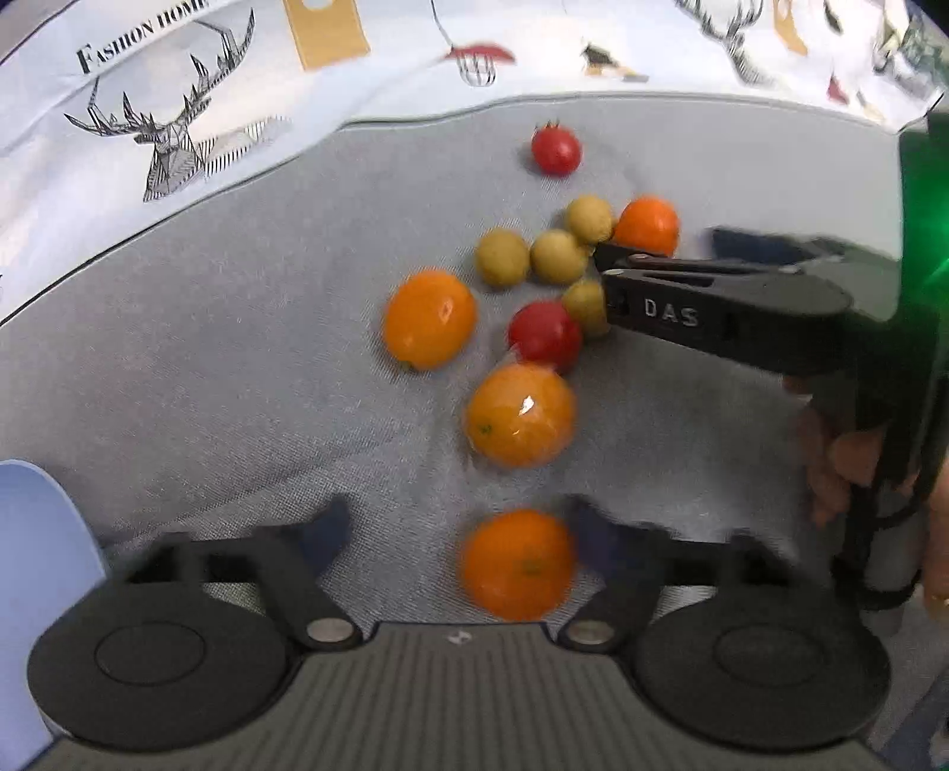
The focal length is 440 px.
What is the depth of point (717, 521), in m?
0.150
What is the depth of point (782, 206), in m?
0.233
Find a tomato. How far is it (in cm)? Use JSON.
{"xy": [541, 333], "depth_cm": 16.5}
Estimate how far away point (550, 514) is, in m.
0.155
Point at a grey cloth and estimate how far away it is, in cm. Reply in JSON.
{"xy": [209, 381], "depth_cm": 17.7}
